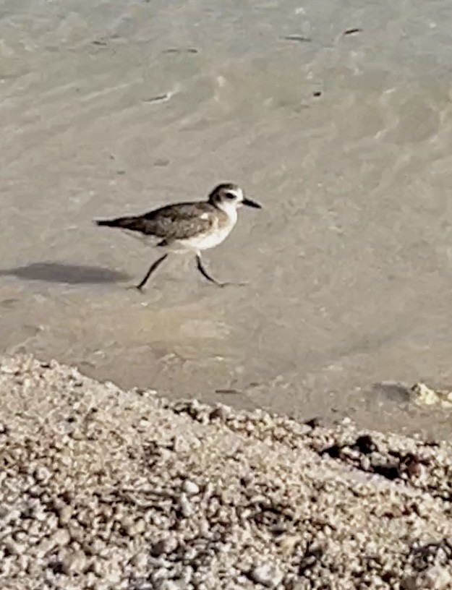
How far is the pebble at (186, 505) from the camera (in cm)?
532.4
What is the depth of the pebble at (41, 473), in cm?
553.9
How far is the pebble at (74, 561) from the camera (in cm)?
502.7
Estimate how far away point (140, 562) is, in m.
5.051
